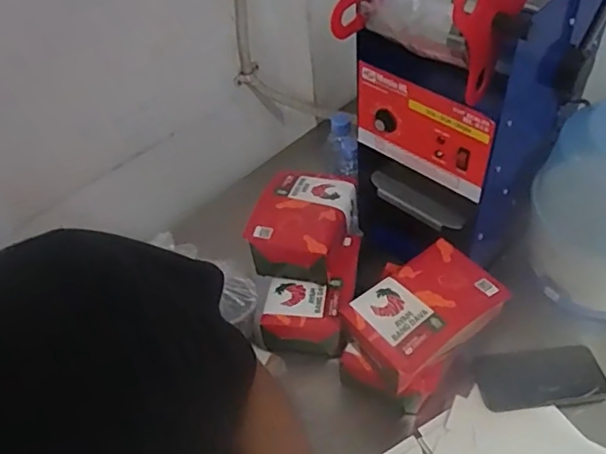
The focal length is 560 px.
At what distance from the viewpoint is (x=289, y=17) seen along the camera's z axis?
1.024 m

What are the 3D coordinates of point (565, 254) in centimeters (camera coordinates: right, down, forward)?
(35.1, 3.7, 74.8)

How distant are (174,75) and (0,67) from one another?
0.302 m

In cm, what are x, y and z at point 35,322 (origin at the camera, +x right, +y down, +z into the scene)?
(-14.4, 5.1, 30.1)

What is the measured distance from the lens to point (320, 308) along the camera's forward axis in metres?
0.772

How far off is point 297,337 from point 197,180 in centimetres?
43.4

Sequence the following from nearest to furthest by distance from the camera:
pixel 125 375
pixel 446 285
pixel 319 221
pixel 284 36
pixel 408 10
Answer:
pixel 125 375
pixel 408 10
pixel 446 285
pixel 319 221
pixel 284 36

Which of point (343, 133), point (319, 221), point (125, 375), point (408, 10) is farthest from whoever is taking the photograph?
point (343, 133)

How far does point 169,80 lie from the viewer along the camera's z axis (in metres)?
1.003

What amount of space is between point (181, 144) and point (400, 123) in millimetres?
488

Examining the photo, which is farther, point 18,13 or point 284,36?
point 284,36

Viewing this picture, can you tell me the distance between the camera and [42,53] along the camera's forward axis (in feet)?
2.663

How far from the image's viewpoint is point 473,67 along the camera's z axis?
1.860ft

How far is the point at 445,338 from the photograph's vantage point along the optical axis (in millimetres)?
635

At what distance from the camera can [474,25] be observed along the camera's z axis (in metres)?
0.526

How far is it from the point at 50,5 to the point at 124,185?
326 mm

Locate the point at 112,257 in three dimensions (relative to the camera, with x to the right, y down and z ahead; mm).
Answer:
(-104, 17, 306)

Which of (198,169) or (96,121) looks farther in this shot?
(198,169)

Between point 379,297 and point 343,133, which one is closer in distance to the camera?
point 379,297

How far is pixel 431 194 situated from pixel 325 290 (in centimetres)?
21.0

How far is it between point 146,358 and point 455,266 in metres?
0.466

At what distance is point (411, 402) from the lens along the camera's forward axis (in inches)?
29.16

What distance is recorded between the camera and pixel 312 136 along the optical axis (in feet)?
3.721
